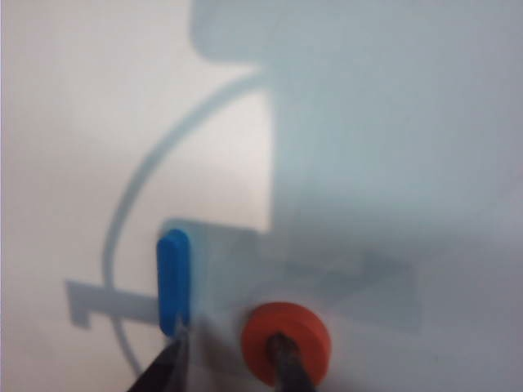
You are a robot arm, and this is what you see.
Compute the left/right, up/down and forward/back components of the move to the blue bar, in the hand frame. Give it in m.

0.017 m to the left; 0.009 m up; 0.011 m forward

